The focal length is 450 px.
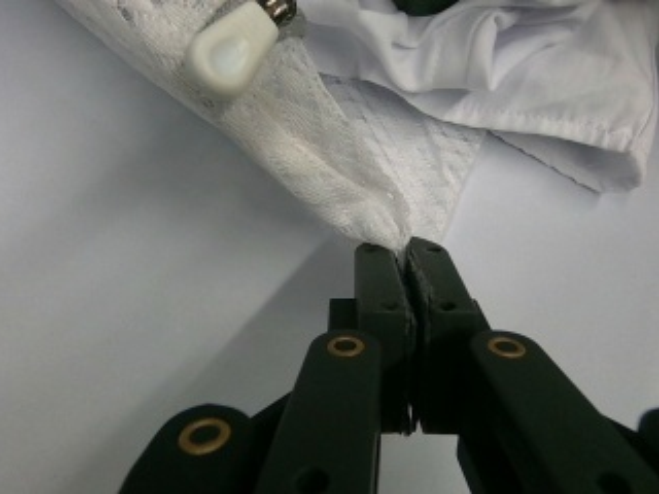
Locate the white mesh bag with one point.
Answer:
(334, 155)

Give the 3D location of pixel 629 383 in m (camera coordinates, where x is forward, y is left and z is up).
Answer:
(0.125, -0.088, -0.040)

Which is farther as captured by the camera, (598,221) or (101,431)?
(598,221)

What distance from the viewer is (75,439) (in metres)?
0.096

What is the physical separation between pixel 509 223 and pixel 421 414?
0.082m

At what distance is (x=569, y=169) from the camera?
14.9 cm

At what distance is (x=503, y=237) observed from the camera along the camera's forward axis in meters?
0.134

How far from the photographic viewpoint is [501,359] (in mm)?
62

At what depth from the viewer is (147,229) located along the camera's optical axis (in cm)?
11.5

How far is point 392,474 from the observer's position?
105 millimetres

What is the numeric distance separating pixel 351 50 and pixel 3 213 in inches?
4.11

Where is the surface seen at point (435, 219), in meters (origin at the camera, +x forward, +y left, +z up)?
(0.132, -0.032, 0.008)

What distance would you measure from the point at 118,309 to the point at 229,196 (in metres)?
0.040

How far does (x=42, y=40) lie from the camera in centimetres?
12.9

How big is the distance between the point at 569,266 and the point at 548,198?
0.078ft

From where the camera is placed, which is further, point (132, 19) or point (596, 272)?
point (596, 272)

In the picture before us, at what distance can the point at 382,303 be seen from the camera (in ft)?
0.238

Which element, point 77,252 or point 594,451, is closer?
point 594,451
